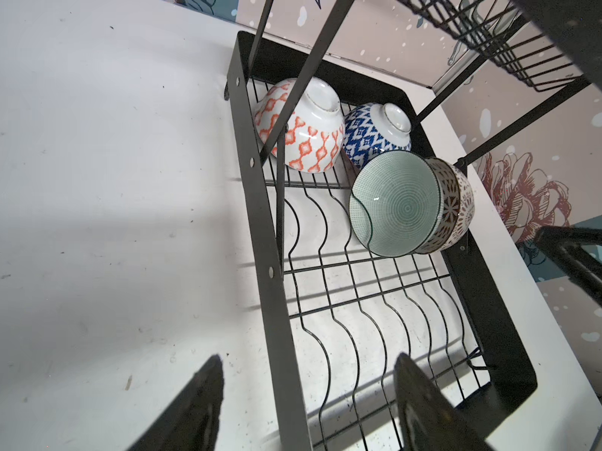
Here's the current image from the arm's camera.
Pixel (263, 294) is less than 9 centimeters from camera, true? No
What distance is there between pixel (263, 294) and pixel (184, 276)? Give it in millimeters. About 72 millimeters
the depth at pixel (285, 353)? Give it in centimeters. About 17.9 centimeters
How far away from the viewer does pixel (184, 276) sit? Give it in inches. About 8.8 inches
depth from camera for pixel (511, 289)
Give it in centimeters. About 44.8 centimeters
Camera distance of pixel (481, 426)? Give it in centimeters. About 24.7 centimeters
